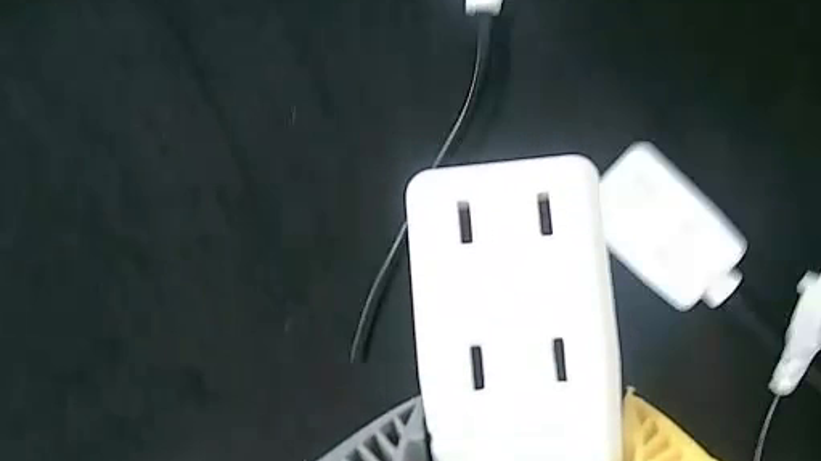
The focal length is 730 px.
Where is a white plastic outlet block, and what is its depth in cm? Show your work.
Location: (665, 230)
Edges: (607, 172), (729, 295)
Size in the image = √((729 - 607)² + (295 - 172)²) = 173 px
True size ≈ 5.7 cm
Depth = focal length × true size / size in the image = 730 × 5.7 / 173 = 24.1 cm
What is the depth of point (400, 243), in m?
0.259
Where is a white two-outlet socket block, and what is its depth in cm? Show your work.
Location: (516, 328)
Edges: (418, 359), (616, 340)
Size in the image = √((616 - 418)² + (359 - 340)²) = 199 px
True size ≈ 3.2 cm
Depth = focal length × true size / size in the image = 730 × 3.2 / 199 = 11.7 cm
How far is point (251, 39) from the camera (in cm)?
25.7
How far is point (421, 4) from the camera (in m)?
0.248
